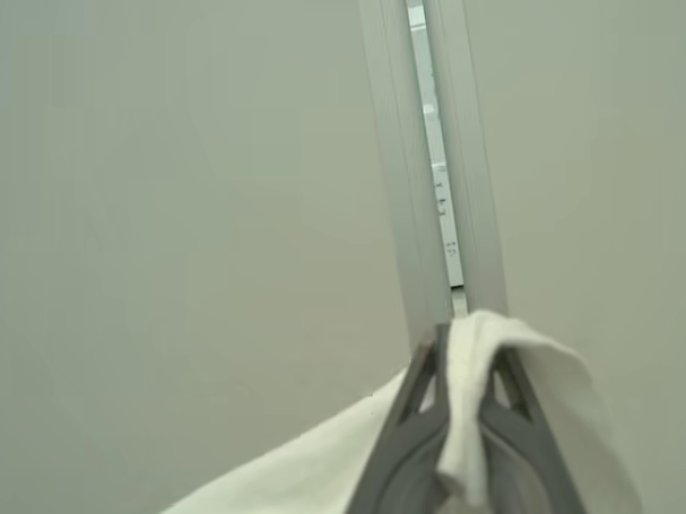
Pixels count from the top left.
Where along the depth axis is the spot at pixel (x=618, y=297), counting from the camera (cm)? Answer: The camera is 40 centimetres from the spot at pixel (x=618, y=297).
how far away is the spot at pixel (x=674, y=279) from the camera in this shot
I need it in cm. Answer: Close to 38 centimetres.
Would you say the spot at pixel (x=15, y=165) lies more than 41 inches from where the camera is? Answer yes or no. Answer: No.
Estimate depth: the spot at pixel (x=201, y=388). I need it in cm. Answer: It's about 50 centimetres away.
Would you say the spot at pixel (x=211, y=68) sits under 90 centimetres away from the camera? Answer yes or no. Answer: Yes.
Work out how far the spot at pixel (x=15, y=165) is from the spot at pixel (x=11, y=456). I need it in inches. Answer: Best guess: 11 inches.
